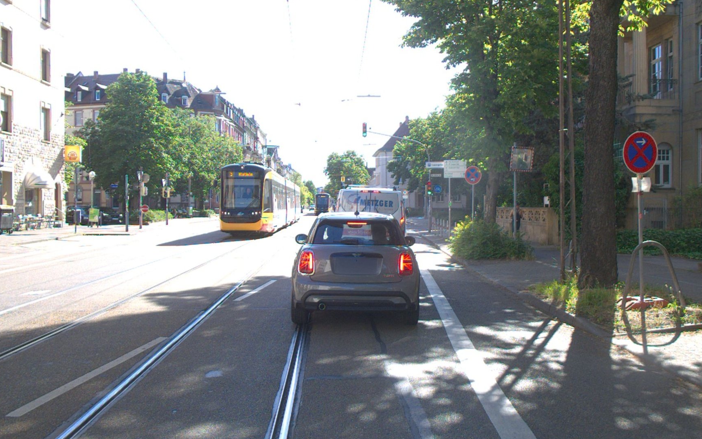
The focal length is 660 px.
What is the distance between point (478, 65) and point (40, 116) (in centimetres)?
3137

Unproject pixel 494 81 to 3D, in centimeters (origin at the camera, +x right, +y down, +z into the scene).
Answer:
(442, -406, 2014)

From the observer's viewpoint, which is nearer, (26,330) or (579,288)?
(26,330)

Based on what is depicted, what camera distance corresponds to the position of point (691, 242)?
2060cm

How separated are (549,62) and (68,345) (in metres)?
17.4

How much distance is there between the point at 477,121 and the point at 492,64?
2.31 m

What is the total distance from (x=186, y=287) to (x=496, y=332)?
6.37 m

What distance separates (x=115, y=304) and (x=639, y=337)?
25.5ft

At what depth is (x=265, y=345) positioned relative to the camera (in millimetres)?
7312

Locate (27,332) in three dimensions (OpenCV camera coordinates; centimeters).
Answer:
(-402, 134, 829)

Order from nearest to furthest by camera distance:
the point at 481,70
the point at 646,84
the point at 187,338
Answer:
the point at 187,338 < the point at 481,70 < the point at 646,84

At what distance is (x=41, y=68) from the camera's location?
40.3 metres

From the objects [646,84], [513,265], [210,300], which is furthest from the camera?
[646,84]

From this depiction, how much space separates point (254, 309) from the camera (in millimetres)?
9915

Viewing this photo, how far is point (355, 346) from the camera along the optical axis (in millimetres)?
8032

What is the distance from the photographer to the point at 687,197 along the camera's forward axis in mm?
23620

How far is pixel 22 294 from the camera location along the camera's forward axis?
12098 mm

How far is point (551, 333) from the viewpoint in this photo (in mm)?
8495

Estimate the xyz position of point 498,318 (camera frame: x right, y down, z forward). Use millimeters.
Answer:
(2153, 1376, 9559)

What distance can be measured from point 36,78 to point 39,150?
4.06m

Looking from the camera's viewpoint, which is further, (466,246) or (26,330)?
(466,246)

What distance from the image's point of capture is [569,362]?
700cm

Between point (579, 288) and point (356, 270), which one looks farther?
point (579, 288)
